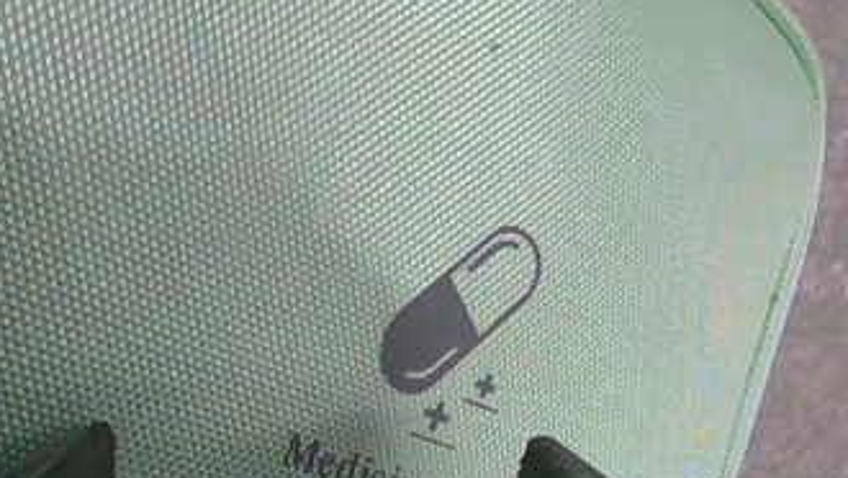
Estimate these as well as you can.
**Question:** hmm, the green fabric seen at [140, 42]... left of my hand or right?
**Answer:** left

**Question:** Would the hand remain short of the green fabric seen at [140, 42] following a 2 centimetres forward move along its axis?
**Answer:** yep

